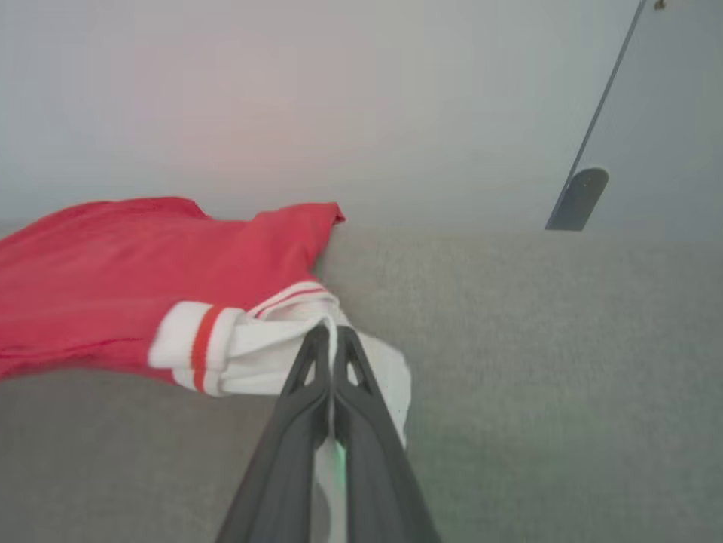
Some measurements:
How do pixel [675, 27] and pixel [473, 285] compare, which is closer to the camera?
Pixel [473, 285]

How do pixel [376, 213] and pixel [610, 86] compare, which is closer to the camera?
Pixel [610, 86]

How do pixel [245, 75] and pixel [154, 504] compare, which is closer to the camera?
Pixel [154, 504]

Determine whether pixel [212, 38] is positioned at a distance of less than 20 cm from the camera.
No

